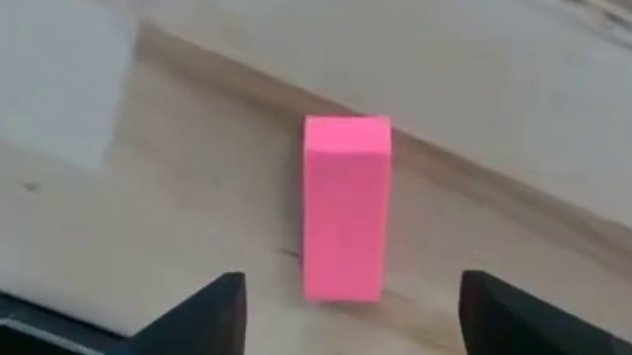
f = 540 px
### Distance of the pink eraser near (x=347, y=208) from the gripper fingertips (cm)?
~3 cm

